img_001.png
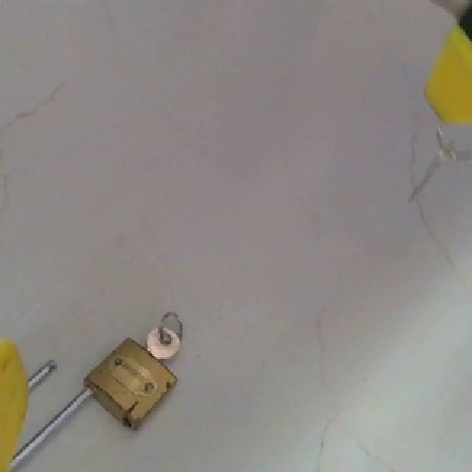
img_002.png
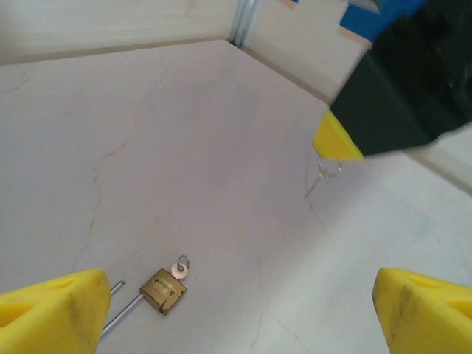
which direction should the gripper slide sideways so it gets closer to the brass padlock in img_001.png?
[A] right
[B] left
[B]
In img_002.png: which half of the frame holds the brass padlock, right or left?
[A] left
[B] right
[A]
